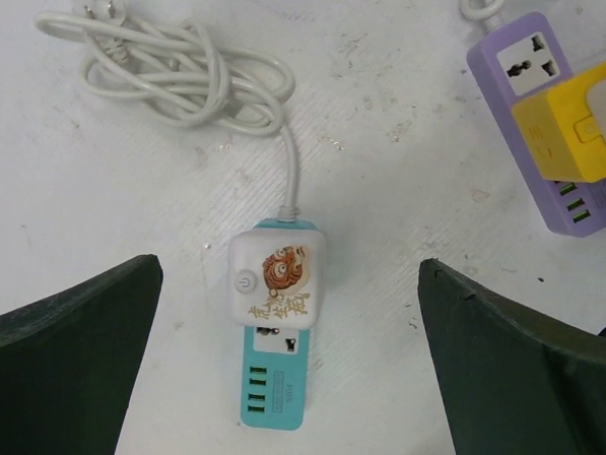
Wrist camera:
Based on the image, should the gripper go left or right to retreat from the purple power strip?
left
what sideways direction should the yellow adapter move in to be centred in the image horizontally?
left
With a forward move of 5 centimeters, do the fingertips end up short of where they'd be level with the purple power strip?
yes
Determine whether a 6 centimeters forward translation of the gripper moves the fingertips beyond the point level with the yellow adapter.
no
